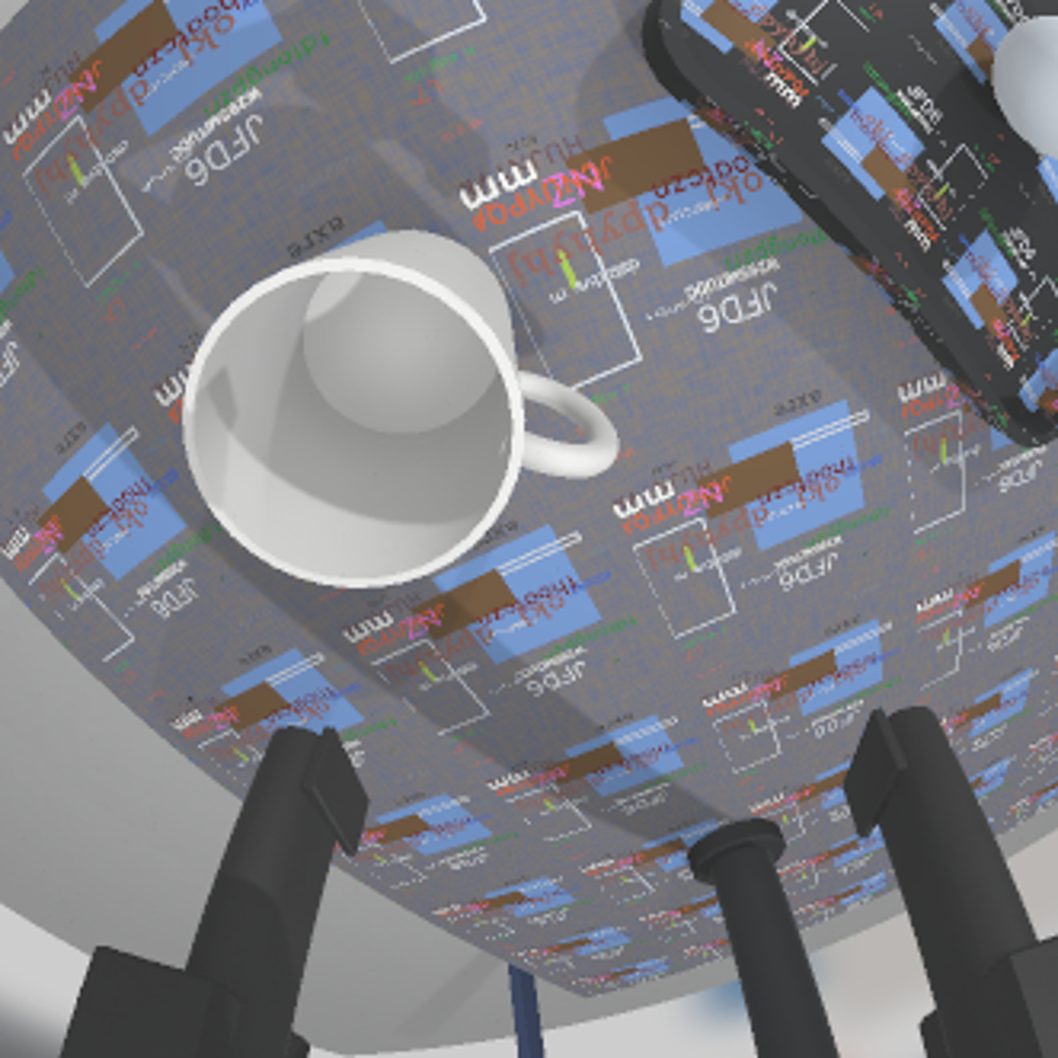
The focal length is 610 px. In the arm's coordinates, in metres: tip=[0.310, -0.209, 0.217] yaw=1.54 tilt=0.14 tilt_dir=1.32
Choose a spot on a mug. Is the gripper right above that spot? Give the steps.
Mug: at (372, 413)
Where the gripper would land: (533, 408)
Gap right in the image ≈ -0.069 m
Gap up in the image ≈ 0.008 m
Image right, in the arm's axes = (cos(yaw), sin(yaw)) = (cos(1.54), sin(1.54)) = (0.031, 1.000)
Image up, in the arm's axes = (-sin(yaw), cos(yaw)) = (-1.000, 0.031)
Move = gap right × image right + gap up × image up = -0.069 × (0.031, 1.000) + 0.008 × (-1.000, 0.031) = (-0.010, -0.069) m
Goal = tip + move = (0.310, -0.209) + (-0.010, -0.069) = (0.300, -0.278) m
Length of the move = √((-0.010)² + (-0.069)²) = 0.070 m
Lined up (within 0.02 m)? 0.070 ≥ 0.02, so no
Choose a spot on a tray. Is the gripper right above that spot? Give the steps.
Tray: at (928, 100)
Where the gripper would land: (533, 408)
Gap right in the image ≈ 0.177 m
Gap up in the image ≈ 0.151 m
Image right, in the arm's axes = (cos(yaw), sin(yaw)) = (cos(1.54), sin(1.54)) = (0.031, 1.000)
Image up, in the arm's axes = (-sin(yaw), cos(yaw)) = (-1.000, 0.031)
Move = gap right × image right + gap up × image up = 0.177 × (0.031, 1.000) + 0.151 × (-1.000, 0.031) = (-0.146, 0.182) m
Goal = tip + move = (0.310, -0.209) + (-0.146, 0.182) = (0.164, -0.027) m
Length of the move = √((-0.146)² + 0.182²) = 0.233 m
Lined up (within 0.02 m)? 0.233 ≥ 0.02, so no
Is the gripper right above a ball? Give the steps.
Ball: at (1056, 103)
Where the gripper would land: (533, 408)
Gap right in the image ≈ 0.204 m
Gap up in the image ≈ 0.157 m
Image right, in the arm's axes = (cos(yaw), sin(yaw)) = (cos(1.54), sin(1.54)) = (0.031, 1.000)
Image up, in the arm's axes = (-sin(yaw), cos(yaw)) = (-1.000, 0.031)
Move = gap right × image right + gap up × image up = 0.204 × (0.031, 1.000) + 0.157 × (-1.000, 0.031) = (-0.151, 0.209) m
Goal = tip + move = (0.310, -0.209) + (-0.151, 0.209) = (0.159, 0.000) m
Length of the move = √((-0.151)² + 0.209²) = 0.258 m
Lined up (within 0.02 m)? 0.258 ≥ 0.02, so no
